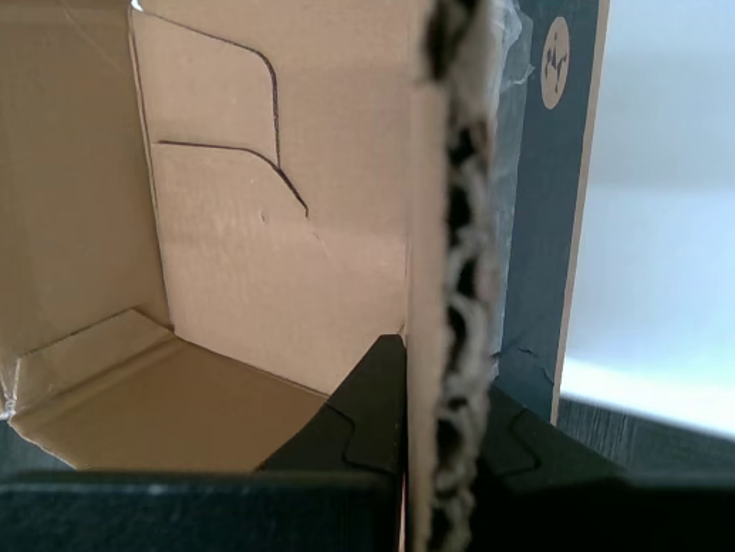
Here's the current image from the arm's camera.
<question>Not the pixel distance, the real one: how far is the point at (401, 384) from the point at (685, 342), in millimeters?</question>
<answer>180</answer>
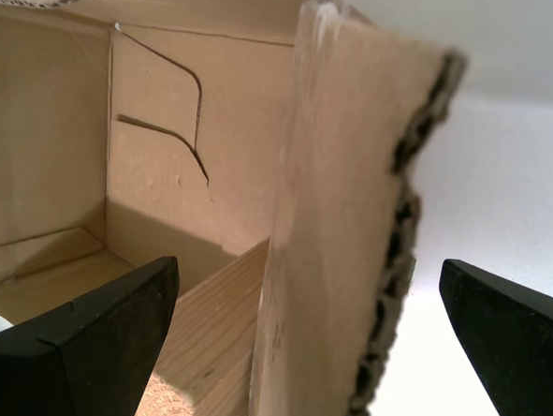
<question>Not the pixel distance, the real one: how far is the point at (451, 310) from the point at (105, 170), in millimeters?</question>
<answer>297</answer>
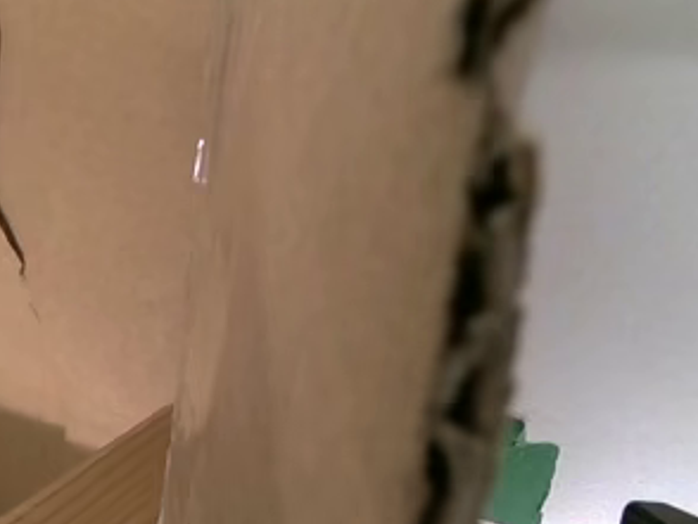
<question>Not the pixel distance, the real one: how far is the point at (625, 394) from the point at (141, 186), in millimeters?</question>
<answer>122</answer>
